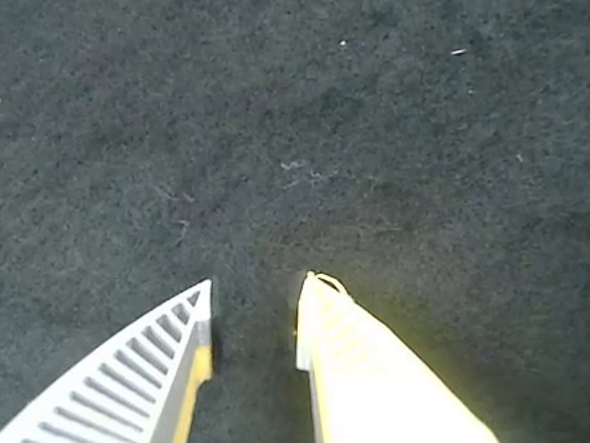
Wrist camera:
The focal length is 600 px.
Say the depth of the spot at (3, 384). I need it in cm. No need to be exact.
15 cm

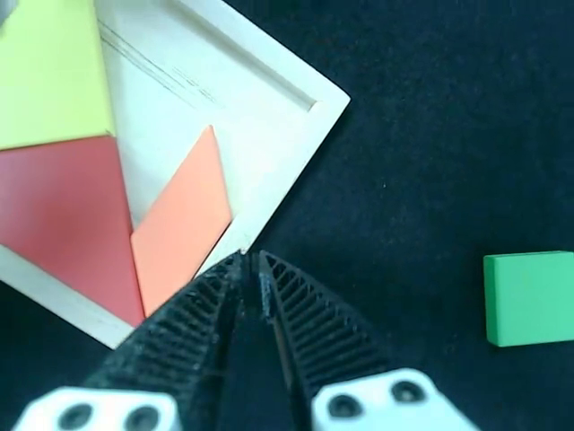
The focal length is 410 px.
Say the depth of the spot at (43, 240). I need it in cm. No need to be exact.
14 cm

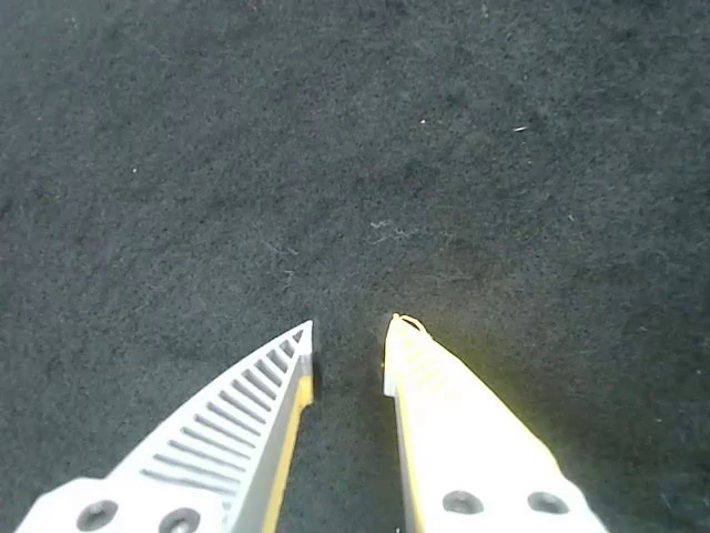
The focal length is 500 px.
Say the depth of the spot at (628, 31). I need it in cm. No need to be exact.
15 cm

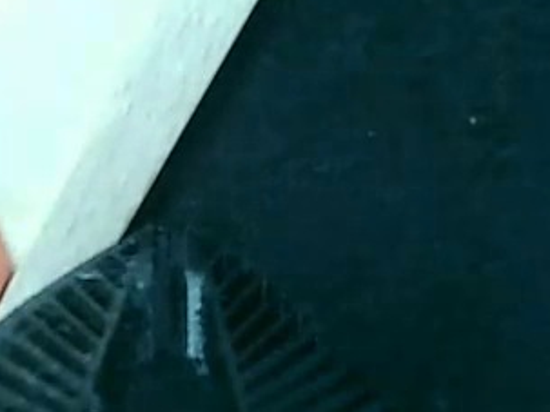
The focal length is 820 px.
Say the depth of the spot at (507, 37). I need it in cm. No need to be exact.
11 cm

